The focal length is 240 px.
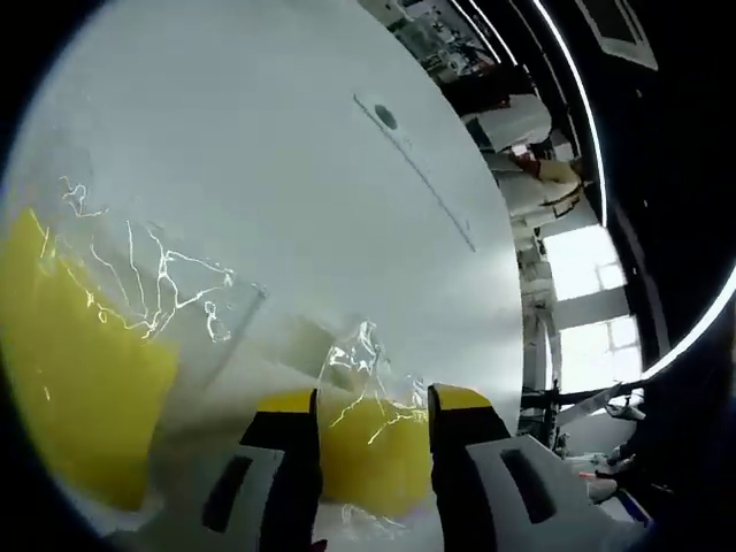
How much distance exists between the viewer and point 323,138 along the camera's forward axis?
173mm

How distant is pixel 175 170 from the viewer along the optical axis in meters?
0.09

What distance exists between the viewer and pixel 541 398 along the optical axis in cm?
64.3

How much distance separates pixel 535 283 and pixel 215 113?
5.07 metres

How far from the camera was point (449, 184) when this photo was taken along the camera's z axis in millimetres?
366

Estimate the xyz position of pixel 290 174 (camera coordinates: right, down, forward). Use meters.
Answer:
(-0.054, -0.066, 0.143)

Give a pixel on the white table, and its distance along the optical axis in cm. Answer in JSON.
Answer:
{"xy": [345, 207], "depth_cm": 17.6}

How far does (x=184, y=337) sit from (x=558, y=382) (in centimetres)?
483.0

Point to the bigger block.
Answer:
(69,368)

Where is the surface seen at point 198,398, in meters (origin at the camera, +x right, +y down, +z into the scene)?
(-0.078, 0.055, 0.078)

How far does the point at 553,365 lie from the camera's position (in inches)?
125.44

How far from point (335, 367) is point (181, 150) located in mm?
157

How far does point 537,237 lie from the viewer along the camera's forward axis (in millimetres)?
3804

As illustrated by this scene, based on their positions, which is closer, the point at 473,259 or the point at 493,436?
the point at 493,436

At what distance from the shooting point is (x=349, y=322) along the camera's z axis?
156 mm

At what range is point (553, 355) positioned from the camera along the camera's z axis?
3253 millimetres

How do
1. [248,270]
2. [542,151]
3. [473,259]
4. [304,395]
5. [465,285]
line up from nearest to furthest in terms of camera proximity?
1. [304,395]
2. [248,270]
3. [465,285]
4. [473,259]
5. [542,151]

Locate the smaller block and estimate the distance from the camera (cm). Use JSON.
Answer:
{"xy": [374, 449], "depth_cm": 14.3}

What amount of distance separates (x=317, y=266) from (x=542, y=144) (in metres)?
3.70

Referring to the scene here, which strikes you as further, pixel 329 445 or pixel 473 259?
pixel 473 259
